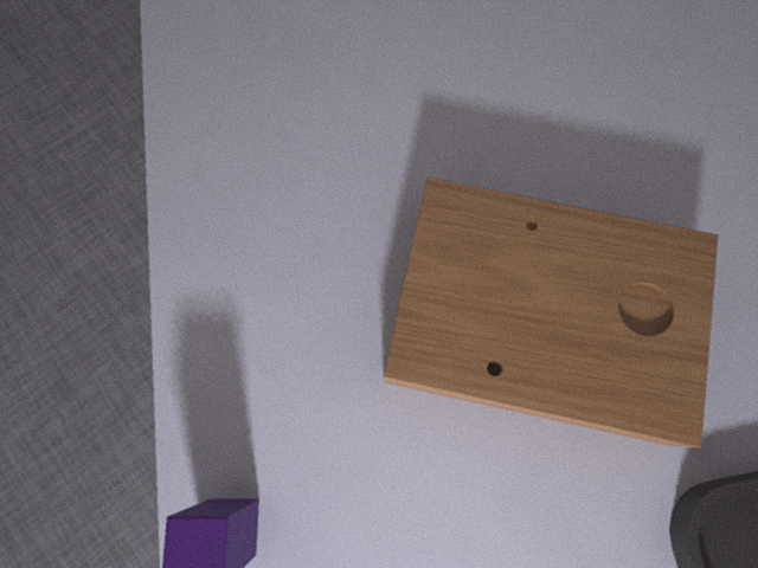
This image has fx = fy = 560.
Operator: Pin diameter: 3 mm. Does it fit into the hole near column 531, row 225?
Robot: yes
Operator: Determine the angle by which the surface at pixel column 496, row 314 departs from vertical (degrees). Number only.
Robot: 90
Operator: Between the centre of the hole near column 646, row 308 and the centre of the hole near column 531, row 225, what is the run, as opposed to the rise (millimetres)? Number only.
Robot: 74
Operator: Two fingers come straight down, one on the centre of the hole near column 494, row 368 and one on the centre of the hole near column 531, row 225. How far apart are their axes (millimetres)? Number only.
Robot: 82
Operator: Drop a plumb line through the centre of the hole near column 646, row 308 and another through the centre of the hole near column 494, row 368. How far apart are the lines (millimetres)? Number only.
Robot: 88
